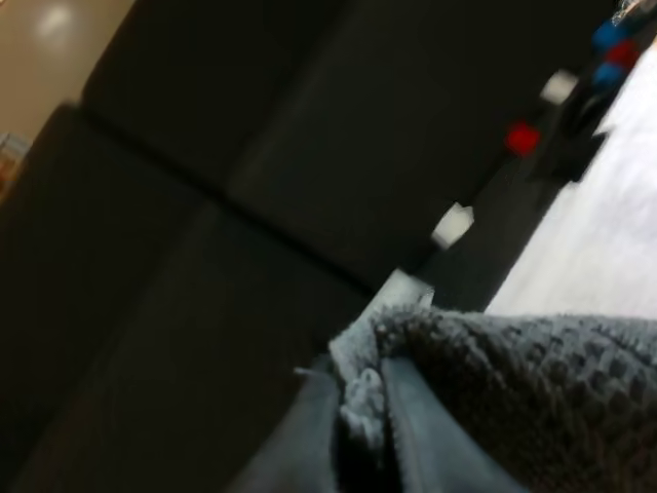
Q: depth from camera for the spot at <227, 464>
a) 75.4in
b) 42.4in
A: b
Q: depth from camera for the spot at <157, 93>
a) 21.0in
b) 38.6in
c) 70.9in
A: b
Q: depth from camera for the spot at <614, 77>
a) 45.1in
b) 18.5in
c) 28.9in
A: c
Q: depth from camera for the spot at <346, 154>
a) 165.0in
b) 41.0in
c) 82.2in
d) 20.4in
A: b
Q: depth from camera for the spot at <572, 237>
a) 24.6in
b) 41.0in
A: a
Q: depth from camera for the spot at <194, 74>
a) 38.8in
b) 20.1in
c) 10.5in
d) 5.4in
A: a
